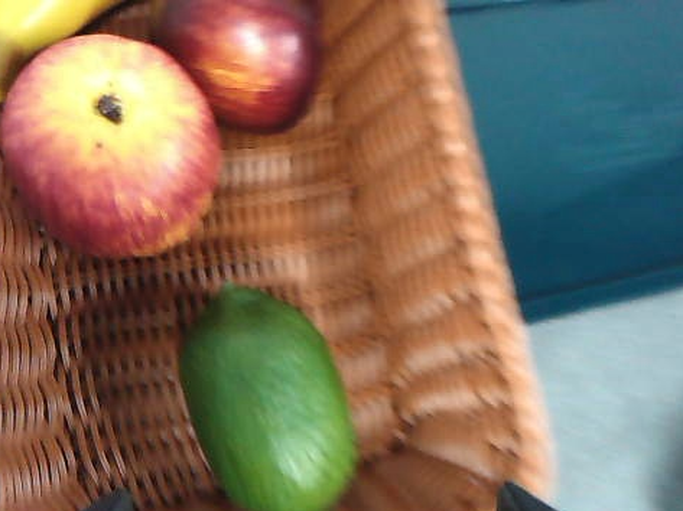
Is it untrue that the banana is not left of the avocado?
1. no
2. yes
2.

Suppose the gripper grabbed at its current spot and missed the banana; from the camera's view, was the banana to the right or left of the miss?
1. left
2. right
1.

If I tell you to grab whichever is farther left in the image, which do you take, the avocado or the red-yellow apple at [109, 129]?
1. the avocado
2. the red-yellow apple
2.

